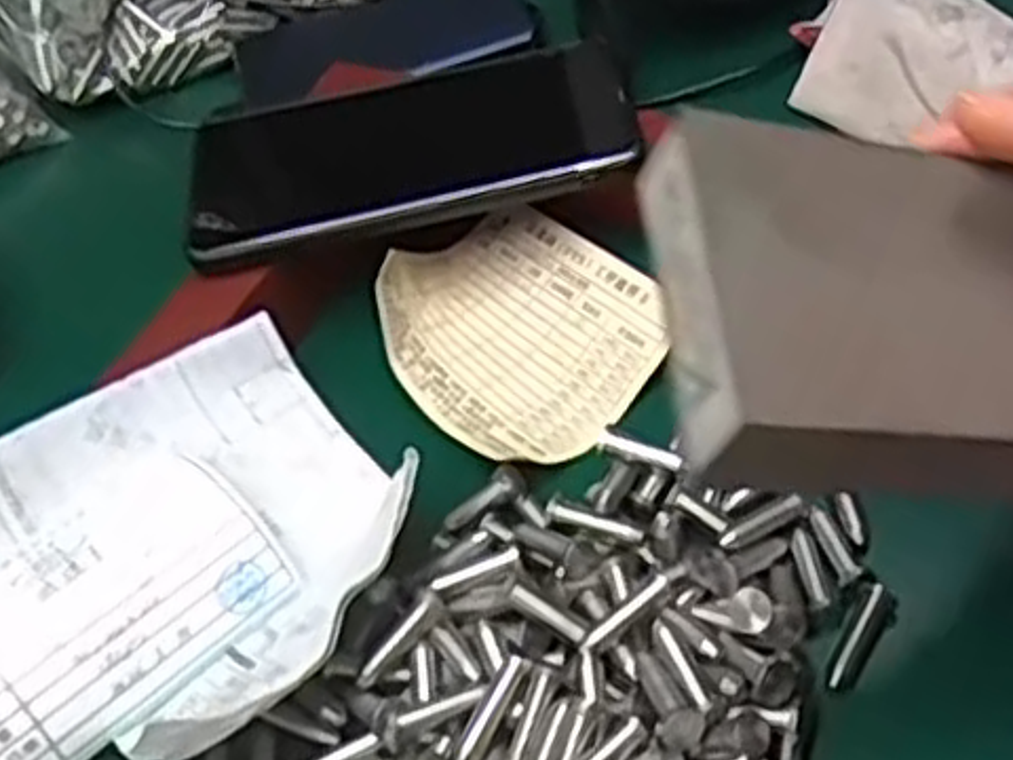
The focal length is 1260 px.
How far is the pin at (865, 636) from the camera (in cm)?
34.9
